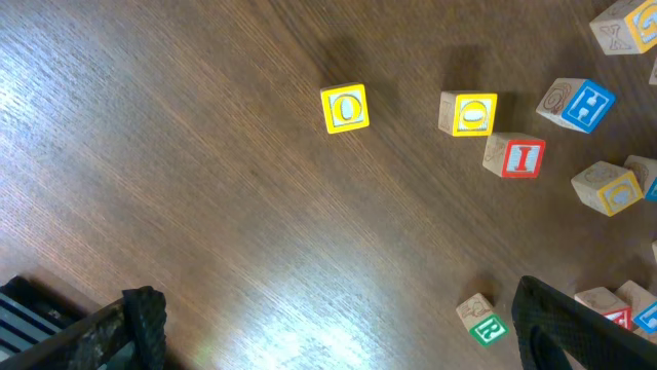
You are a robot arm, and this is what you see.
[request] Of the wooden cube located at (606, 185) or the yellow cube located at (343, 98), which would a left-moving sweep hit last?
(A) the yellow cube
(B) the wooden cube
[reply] (A) the yellow cube
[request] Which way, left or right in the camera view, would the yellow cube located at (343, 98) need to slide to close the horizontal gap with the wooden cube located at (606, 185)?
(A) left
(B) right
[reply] (B) right
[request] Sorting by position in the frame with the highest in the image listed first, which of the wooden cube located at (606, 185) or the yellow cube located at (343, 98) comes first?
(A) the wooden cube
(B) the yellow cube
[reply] (B) the yellow cube
